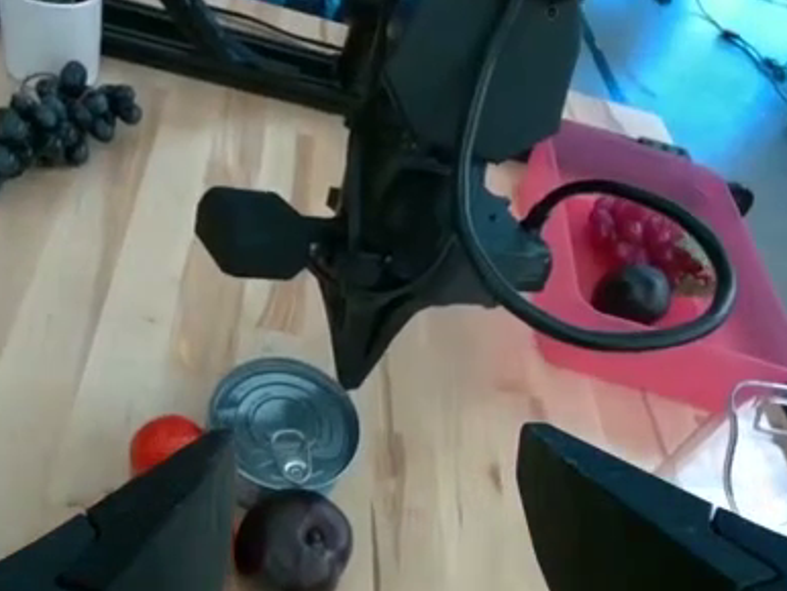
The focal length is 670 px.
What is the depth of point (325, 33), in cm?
70.1
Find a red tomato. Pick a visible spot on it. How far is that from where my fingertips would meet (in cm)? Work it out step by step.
Where the fingertips would meet: at (393, 461), depth ≈ 10.9 cm
Red tomato: at (166, 433), depth ≈ 34.3 cm
Forward = object depth - fingertip depth = 34.3 - 10.9 = 23.4 cm
Right of the fingertips ≈ -9.5 cm
Down from the fingertips ≈ 2.5 cm
Distance = √(forward² + right² + down²) = √(23.4² + (-9.5)² + 2.5²) = 25.4 cm
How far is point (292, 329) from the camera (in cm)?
45.2
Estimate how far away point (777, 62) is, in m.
3.716
